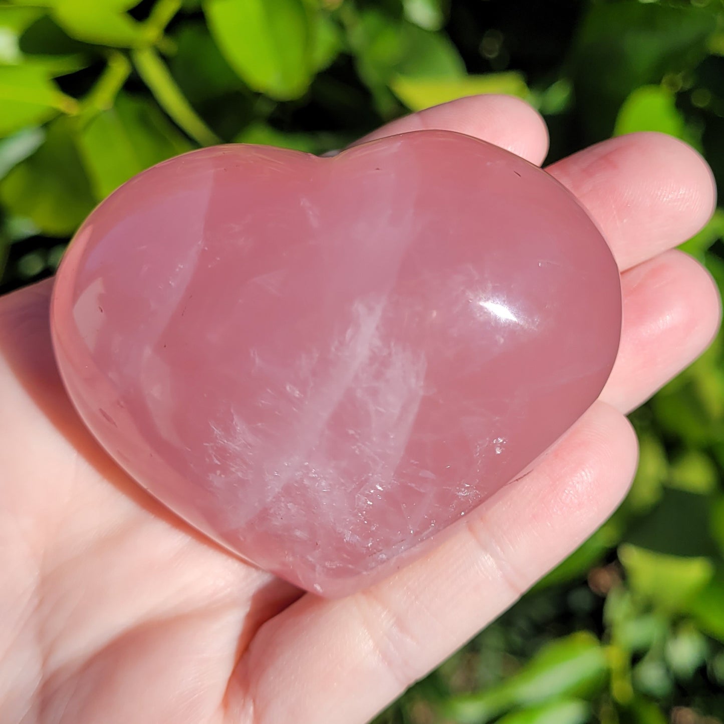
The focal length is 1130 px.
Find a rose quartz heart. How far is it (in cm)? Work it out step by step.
Position in the image: (333, 339)
Endpoints: (60, 366), (621, 309)
Apparent span = √((621 − 60)² + (366 − 309)²) = 564 px
True span ≈ 8.1 cm
Distance from the camera = focal length × true span / apparent span = 1130 × 8.1 / 564 = 16.2 cm
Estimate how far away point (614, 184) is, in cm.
19.5
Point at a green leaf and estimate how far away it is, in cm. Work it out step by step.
Position in the image: (455, 88)
Endpoints: (395, 92), (525, 82)
Apparent span = √((525 − 395)² + (92 − 82)²) = 130 px
True span ≈ 2.3 cm
Distance from the camera = focal length × true span / apparent span = 1130 × 2.3 / 130 = 20.0 cm
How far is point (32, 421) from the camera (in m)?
0.190
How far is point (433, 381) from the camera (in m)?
0.161
